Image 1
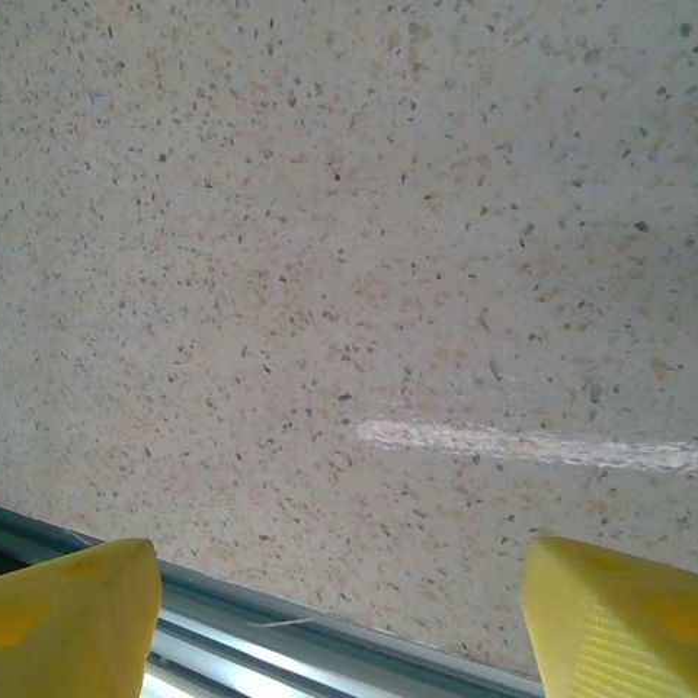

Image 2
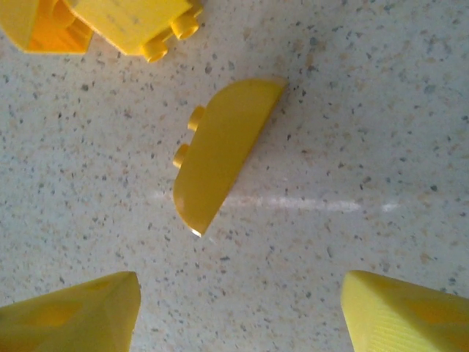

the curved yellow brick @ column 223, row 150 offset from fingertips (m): 0.005 left, 0.037 up, 0.024 forward
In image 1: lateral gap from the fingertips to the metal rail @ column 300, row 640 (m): 0.016 left
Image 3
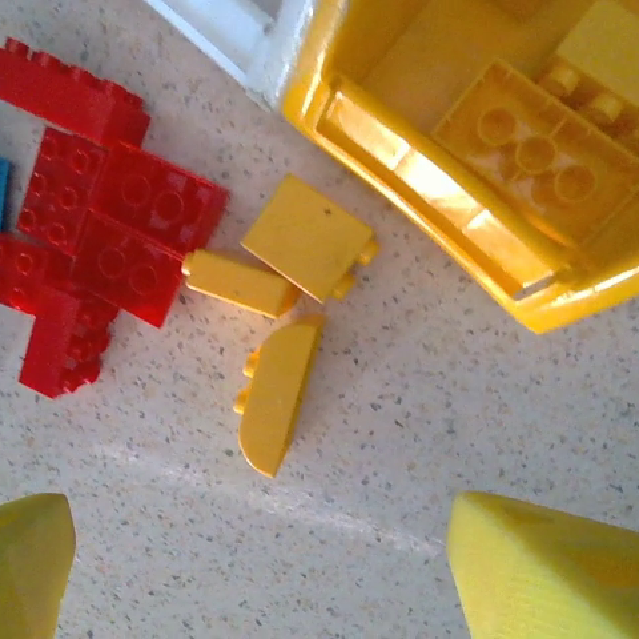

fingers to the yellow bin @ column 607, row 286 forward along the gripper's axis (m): 0.068
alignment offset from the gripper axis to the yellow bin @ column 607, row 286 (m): 0.099 right, 0.017 up
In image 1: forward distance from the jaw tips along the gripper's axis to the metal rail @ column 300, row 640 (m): 0.103
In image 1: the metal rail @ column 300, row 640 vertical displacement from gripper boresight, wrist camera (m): 0.156 down
